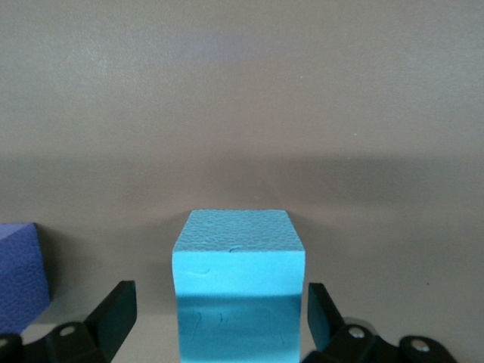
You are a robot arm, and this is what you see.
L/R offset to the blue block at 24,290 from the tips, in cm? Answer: Left by 12.3 centimetres
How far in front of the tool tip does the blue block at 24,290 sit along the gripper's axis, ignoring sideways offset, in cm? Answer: 1.3 centimetres
